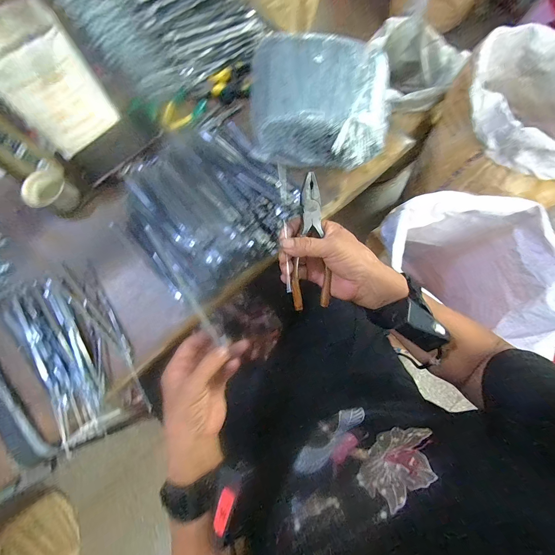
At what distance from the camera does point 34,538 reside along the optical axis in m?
0.759

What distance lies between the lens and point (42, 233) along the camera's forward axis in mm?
451

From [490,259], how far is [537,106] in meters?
0.443

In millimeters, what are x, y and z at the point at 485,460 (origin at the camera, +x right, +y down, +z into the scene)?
(209, 183, 268)

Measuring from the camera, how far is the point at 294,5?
879mm

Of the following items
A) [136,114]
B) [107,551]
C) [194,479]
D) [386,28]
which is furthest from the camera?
[107,551]

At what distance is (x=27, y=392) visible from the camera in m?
0.390

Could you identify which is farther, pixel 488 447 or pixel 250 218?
pixel 250 218

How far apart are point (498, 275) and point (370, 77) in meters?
0.586

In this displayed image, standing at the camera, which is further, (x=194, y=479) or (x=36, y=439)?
(x=36, y=439)

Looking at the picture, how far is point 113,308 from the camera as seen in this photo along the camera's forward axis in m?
0.418

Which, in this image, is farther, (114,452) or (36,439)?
(114,452)

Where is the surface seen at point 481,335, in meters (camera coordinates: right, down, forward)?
(0.241, 0.069, 0.316)

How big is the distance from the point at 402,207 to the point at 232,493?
1.732 feet

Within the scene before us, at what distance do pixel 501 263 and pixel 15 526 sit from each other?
1.502m

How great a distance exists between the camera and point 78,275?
1.407ft

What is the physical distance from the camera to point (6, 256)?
434 mm

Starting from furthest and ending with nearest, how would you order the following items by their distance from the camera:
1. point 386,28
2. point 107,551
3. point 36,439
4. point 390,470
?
point 107,551, point 386,28, point 36,439, point 390,470

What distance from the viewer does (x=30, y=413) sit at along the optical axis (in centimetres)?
38.6

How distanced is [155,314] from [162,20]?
0.488m

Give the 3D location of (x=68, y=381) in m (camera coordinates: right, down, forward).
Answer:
(-0.295, 0.147, 0.377)

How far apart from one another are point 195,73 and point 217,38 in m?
0.075

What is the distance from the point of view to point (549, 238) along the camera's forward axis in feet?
1.690
